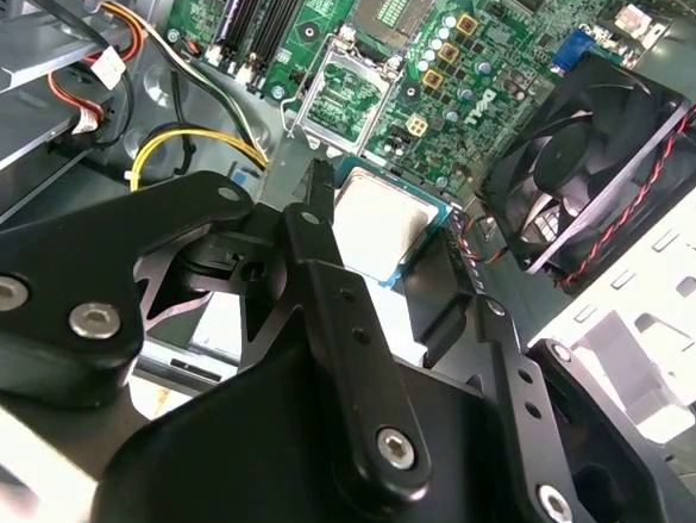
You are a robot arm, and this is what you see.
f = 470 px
Operator: What is the distance between the surface at 644,54 and the surface at 252,148, measured point to point?
Robot: 0.239 meters.
Operator: How far off is the surface at 644,54 from whoever took this picture?
Robot: 0.260 meters.
Operator: Find how much deeper the surface at 182,41 is than the surface at 401,453 in this image.
Robot: 0.215 meters.
Operator: Which is further off, the surface at 11,37 or the surface at 475,497?
Robot: The surface at 11,37.
Operator: So how far away from us is the surface at 252,148 in this picture?
Robot: 0.313 meters.
Operator: Give the depth of the surface at 543,386 relative to the camera.
Robot: 0.095 meters.
